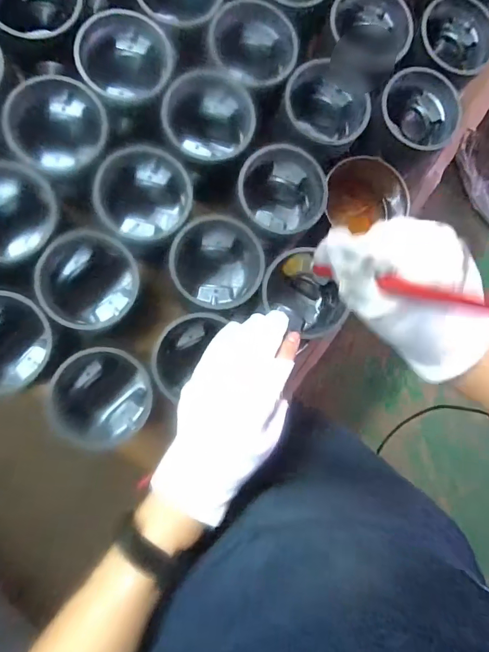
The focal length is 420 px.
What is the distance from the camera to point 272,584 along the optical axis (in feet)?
0.88

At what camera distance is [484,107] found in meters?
0.60

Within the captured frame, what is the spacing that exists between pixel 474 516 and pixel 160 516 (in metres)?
2.03

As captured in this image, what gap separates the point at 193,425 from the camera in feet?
1.23

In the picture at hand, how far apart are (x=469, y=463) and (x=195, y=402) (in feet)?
6.31

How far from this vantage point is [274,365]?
14.70 inches

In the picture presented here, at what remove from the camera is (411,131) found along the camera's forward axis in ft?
1.65

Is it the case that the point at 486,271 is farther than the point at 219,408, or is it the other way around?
the point at 486,271

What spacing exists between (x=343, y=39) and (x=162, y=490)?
20.96 inches

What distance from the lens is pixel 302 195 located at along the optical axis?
47.3 cm

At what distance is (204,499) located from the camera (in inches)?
13.90

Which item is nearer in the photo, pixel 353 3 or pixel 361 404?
pixel 353 3

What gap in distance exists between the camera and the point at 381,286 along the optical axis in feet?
0.89

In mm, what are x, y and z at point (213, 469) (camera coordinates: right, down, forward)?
(-27, 124, 360)

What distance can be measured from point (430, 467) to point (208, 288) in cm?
120.9

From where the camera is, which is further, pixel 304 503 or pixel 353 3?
pixel 353 3

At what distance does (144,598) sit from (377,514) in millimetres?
211

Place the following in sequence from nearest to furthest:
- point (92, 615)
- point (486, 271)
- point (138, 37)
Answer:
point (92, 615)
point (138, 37)
point (486, 271)

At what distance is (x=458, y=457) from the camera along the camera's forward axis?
192.3 cm

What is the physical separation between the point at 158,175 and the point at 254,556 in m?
0.35

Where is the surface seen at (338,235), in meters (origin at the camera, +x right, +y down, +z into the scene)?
(0.062, -0.060, 0.273)

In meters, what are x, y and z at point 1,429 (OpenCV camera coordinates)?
(-0.678, 0.290, 1.160)

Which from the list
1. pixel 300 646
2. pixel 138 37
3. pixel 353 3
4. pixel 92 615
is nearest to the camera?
pixel 300 646
